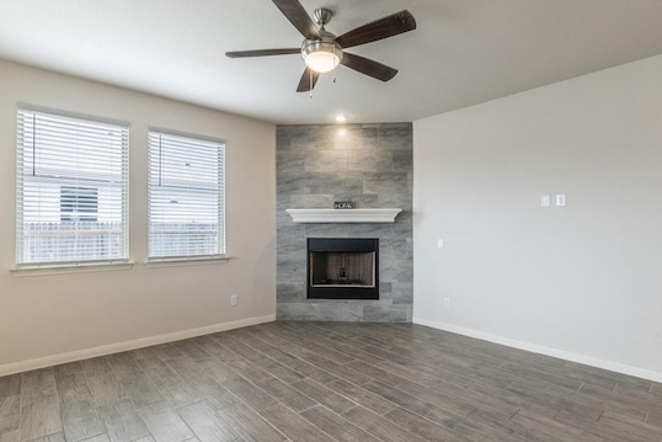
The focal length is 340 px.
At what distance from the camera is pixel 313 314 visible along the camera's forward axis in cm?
453

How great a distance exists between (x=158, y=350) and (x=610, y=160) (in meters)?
4.63

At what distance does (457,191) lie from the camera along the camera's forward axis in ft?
13.5

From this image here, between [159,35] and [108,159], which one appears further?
[108,159]

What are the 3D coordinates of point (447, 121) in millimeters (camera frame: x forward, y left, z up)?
(4240, -1441, 1225)

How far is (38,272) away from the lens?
9.83 feet

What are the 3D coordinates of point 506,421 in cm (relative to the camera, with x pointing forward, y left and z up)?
(209, -112, -128)

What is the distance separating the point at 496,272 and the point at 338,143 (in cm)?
254

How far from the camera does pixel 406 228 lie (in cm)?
455

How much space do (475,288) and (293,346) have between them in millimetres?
2176

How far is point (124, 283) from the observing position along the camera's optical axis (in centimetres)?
344

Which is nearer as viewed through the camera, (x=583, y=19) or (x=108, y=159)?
(x=583, y=19)

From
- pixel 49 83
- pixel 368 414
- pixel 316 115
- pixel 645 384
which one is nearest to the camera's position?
pixel 368 414

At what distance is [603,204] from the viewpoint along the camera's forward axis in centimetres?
303

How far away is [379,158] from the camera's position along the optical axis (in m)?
4.61

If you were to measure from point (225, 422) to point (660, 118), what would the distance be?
4011mm

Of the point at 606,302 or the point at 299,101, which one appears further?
the point at 299,101

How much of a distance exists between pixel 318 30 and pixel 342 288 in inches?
127

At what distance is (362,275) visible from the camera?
4808 mm

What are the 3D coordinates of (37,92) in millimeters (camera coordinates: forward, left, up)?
(3076, 2602, 1128)

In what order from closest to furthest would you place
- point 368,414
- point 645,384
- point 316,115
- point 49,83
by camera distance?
point 368,414, point 645,384, point 49,83, point 316,115

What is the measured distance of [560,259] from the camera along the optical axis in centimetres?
327

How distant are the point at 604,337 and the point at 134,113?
5022 mm
